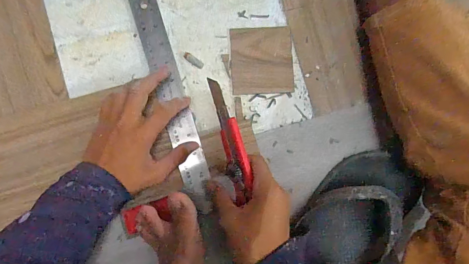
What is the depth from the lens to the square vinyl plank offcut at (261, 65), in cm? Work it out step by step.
Edges: (262, 27), (262, 94)
Physical span parallel to the image plane ~ 9.0 cm
Span in pixels = 94 - 27 = 67 px
Focal length ~ 310 px
Depth = focal length * physical span / span in pixels = 310 * 9.0 / 67 = 41.6 cm
